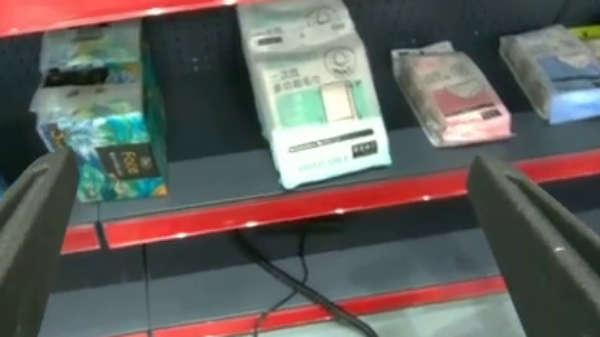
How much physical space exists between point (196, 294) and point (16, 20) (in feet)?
2.451

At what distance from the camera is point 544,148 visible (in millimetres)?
866

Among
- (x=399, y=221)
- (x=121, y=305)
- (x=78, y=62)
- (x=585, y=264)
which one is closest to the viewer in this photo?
(x=585, y=264)

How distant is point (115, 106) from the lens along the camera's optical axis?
23.64 inches

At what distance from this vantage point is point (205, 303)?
104.2 cm

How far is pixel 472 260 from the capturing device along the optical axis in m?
1.169

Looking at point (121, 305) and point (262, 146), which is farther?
point (121, 305)

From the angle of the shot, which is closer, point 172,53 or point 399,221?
point 172,53

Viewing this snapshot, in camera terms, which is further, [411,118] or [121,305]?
[121,305]

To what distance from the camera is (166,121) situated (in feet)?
2.758

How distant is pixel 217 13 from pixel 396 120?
348 millimetres

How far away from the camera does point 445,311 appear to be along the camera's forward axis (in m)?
1.203

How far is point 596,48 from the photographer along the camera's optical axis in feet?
3.190

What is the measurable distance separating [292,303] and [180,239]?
281 millimetres

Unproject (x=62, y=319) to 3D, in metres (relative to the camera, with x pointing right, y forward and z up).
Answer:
(-0.494, 0.991, -0.314)

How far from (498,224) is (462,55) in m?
0.854

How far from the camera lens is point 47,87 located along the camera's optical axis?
1.964 feet

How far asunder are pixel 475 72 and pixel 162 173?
0.540 metres

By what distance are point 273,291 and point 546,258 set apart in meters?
1.009

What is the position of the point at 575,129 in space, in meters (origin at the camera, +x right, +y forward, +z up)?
(0.450, 0.894, 0.062)

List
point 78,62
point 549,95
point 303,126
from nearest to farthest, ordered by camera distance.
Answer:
point 78,62 < point 303,126 < point 549,95

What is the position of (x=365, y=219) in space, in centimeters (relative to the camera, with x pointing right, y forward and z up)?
(14.5, 118.0, -11.8)

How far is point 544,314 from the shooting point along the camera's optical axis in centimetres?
10.2
